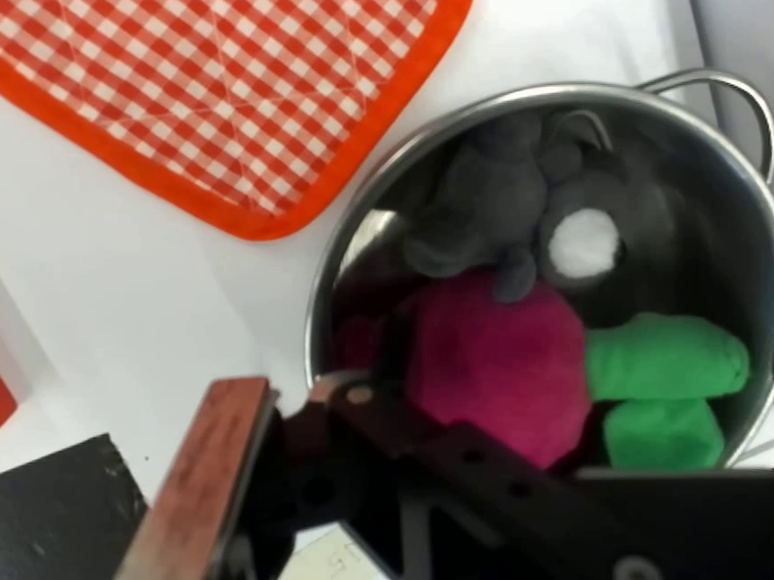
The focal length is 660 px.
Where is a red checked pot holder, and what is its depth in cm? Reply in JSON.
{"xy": [224, 70], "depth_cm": 18.2}
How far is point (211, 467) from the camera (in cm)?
9.4
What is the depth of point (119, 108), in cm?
17.9
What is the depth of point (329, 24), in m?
0.185
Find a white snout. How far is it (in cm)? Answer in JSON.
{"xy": [582, 243], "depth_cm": 17.9}
